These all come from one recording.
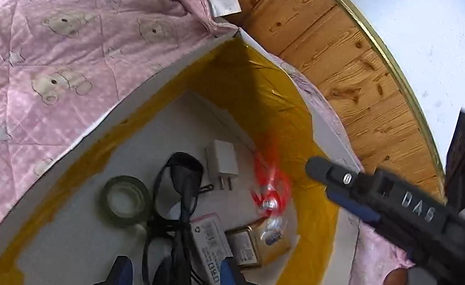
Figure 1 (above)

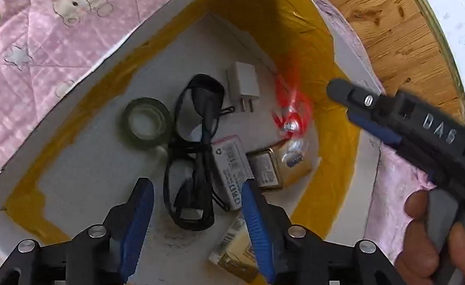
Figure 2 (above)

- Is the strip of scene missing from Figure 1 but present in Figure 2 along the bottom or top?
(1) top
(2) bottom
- (2)
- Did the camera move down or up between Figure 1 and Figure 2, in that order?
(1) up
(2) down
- (2)
